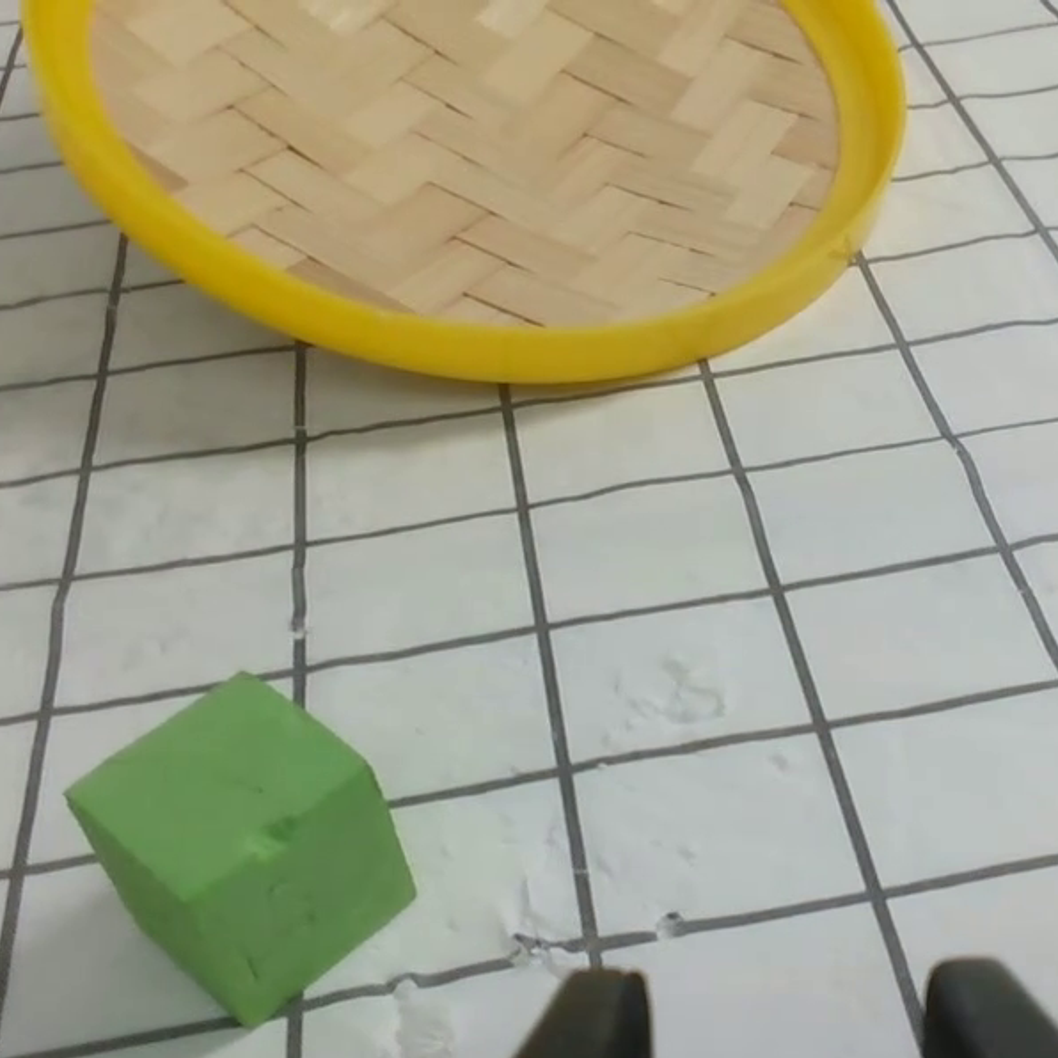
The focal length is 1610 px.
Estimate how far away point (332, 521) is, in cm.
34.9
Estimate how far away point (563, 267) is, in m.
0.398
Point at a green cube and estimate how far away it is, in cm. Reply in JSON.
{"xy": [233, 845], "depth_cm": 23.9}
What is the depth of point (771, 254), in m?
0.406
